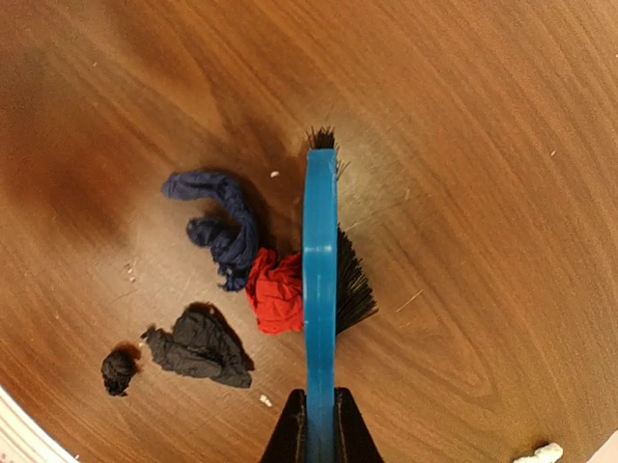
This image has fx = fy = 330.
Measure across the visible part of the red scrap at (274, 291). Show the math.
Physical size: about 3.9 cm
Edge pixels: (273, 249), (275, 334)
Size in the image = sqrt((275 - 273)^2 + (334 - 249)^2) = 85 px
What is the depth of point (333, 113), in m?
0.146
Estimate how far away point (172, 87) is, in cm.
13.8
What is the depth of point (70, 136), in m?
0.137
